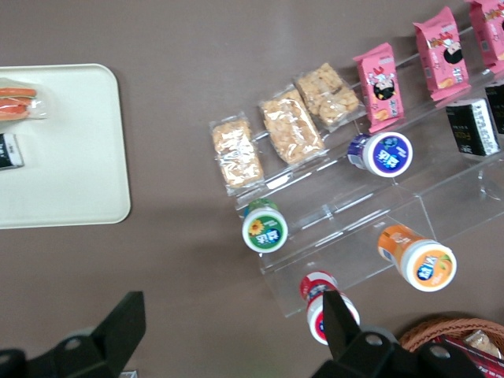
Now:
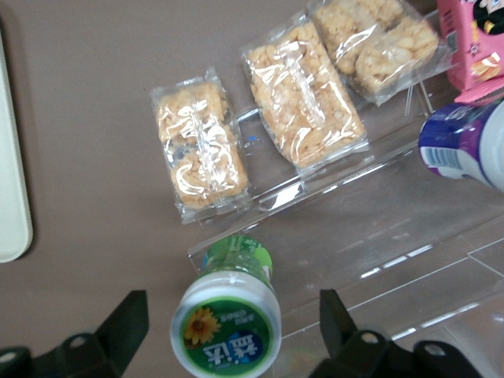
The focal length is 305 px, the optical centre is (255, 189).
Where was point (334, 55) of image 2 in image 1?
[308, 104]
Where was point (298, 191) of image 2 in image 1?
[289, 177]
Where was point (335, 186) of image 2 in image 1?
[309, 173]
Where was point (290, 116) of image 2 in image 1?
[285, 137]
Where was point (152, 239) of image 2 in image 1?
[204, 208]
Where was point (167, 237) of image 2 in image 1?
[213, 206]
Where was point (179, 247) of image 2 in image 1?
[220, 212]
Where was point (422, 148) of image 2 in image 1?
[348, 155]
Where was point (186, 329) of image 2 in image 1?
[249, 229]
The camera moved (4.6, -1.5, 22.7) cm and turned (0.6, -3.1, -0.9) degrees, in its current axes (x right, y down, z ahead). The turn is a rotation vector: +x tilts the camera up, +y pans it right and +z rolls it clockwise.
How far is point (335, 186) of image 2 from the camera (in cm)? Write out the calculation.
In image 1: (309, 173)
Lens distortion: small
Corrected for the turn = (309, 173) rotated by (-0.6, 3.1, 0.9) degrees = (326, 177)
Shift in x = 326 - 335 = -9 px, too small to triangulate
Depth: about 30.3 cm
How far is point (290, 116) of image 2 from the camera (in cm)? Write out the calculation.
In image 1: (285, 137)
Lens distortion: small
Corrected for the turn = (285, 137) rotated by (-0.6, 3.1, 0.9) degrees = (302, 141)
Shift in y = 141 - 116 = 25 px
Pixels from centre = 141 - 189 = -48 px
Depth = (focal length * move down - pixels from centre * move ahead) / shift = (305 * (-1.5) - (-48) * 22.7) / 25 = (-457.5 - (-1089.6)) / 25 = 632.1 / 25 = 25.3 cm
